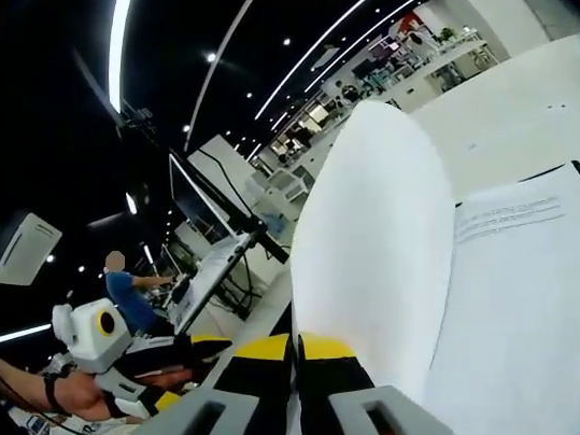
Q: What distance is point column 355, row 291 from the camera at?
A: 4.8 inches
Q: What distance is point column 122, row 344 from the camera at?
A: 6.8 inches
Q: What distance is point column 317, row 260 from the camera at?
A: 4.8 inches
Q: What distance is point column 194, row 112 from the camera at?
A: 133.4 inches
